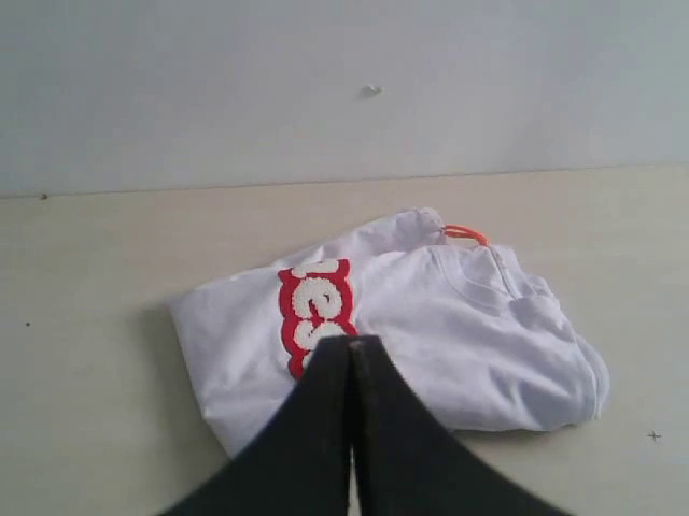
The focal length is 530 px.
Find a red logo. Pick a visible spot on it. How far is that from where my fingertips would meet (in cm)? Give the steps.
Where the fingertips would meet: pixel (350, 375), depth ≈ 12.0 cm
Red logo: pixel (317, 300), depth ≈ 47.7 cm
Forward = object depth − fingertip depth = 47.7 − 12.0 = 35.7 cm
Right of the fingertips ≈ -2.5 cm
Down from the fingertips ≈ 2.8 cm
Total distance = √(forward² + right² + down²) = √(35.7² + (-2.5)² + 2.8²) = 35.9 cm
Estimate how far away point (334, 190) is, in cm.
67.8
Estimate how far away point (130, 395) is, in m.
0.431
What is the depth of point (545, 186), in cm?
70.7
